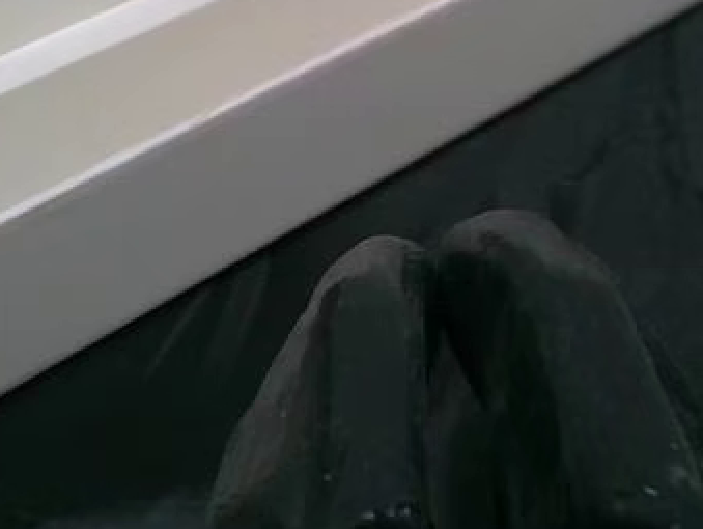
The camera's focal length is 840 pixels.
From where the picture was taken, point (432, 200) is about 16 cm away.
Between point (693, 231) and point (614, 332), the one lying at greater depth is point (693, 231).
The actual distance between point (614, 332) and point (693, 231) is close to 8 cm.
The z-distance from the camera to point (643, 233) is 14 cm.
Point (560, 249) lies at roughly 8 cm from the camera.
